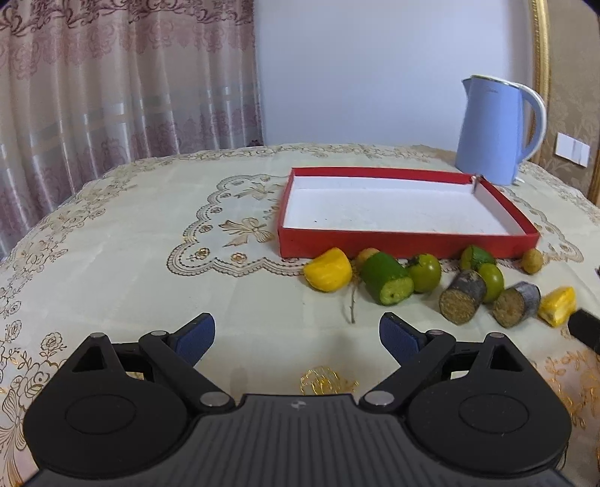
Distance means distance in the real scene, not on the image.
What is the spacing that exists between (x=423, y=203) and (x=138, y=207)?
443 millimetres

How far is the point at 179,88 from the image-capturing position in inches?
33.59

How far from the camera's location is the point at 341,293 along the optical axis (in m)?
0.236

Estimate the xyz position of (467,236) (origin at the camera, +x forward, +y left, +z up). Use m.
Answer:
(0.247, -0.171, 0.012)

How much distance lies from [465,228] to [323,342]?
0.832 feet

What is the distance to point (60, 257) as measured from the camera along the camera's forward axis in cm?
28.9

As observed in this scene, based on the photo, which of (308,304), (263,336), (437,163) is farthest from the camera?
(437,163)

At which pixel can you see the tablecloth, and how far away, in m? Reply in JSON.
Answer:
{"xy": [131, 244], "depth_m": 0.311}

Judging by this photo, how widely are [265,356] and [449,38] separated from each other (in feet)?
4.048

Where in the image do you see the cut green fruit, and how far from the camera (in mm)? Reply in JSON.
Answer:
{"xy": [388, 279], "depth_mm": 210}

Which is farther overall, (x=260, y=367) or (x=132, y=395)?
(x=260, y=367)

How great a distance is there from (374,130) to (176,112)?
32.82 inches

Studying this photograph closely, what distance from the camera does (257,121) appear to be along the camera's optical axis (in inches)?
51.62

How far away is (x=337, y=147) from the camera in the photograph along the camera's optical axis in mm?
636

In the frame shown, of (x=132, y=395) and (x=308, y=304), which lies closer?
(x=132, y=395)

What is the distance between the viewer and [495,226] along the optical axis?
320 millimetres

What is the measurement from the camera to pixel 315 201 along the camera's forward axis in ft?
1.253

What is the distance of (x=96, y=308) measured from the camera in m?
0.216

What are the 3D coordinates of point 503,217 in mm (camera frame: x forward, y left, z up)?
(324, -295, 46)
